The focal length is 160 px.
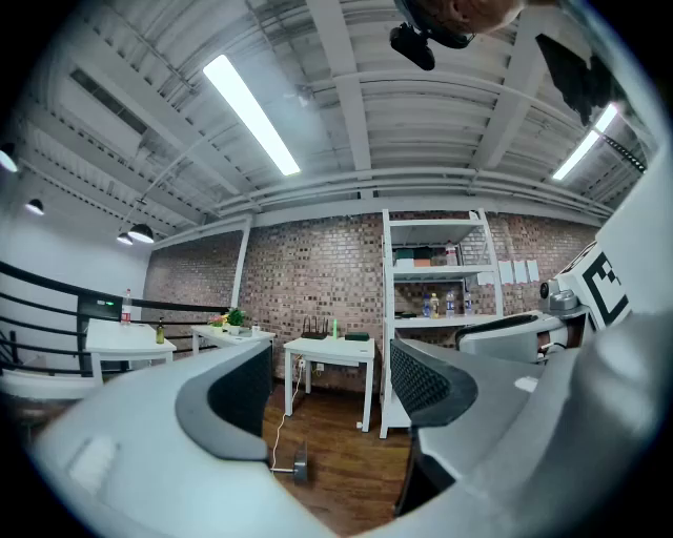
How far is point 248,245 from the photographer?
8.292 ft

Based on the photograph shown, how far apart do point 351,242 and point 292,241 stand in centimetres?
88.5

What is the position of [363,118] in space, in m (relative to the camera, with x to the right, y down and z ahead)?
(0.227, -1.263, 1.062)

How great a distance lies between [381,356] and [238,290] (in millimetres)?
2182

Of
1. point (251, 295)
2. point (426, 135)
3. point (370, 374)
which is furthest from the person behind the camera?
point (251, 295)

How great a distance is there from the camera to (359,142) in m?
1.316

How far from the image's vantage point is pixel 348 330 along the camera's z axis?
1798 millimetres

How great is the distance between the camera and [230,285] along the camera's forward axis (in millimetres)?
2434

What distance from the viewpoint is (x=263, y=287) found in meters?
2.239

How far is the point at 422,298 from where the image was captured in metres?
1.673

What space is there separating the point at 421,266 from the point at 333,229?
4.326ft

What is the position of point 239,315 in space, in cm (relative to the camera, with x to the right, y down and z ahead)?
(-100.4, 52.2, 144.7)

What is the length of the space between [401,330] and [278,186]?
2348 mm

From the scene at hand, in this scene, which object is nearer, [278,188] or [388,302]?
[388,302]

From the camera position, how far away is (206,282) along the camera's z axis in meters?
2.631

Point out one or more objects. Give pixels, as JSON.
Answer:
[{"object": "dustpan", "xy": [299, 467]}]

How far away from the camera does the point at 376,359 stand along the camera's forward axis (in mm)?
1628

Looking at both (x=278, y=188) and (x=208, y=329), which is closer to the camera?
(x=208, y=329)
